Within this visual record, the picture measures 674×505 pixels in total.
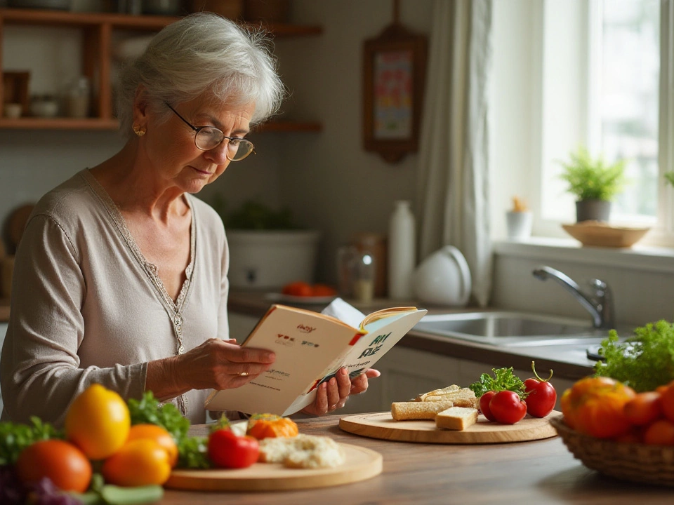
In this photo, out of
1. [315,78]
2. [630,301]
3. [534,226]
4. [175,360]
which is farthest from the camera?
[315,78]

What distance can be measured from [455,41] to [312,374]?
7.41 ft

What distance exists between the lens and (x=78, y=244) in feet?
6.69

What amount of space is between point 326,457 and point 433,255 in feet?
7.66

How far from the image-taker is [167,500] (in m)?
1.36

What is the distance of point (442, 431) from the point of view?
68.5 inches

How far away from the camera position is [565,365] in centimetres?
261

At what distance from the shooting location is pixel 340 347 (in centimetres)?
165

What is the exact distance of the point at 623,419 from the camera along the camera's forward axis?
1432 mm

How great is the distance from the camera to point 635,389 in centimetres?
156

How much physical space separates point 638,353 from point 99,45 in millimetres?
3079

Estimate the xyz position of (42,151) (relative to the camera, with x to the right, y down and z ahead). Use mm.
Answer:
(-1280, -438, 4445)

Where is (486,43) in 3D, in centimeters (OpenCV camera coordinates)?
(54, -75, 367)

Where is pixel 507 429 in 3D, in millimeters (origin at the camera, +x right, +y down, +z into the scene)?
(290, 302, 1741)

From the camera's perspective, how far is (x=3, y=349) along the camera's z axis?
79.4 inches

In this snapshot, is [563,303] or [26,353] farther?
[563,303]

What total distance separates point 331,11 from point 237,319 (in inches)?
59.3

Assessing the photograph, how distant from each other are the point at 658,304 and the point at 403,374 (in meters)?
0.82

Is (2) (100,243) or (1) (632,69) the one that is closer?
(2) (100,243)

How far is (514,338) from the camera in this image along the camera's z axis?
3062 millimetres

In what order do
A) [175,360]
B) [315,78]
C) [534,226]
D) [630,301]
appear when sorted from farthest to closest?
[315,78]
[534,226]
[630,301]
[175,360]

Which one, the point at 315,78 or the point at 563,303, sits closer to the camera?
the point at 563,303

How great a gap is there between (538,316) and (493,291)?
345 millimetres
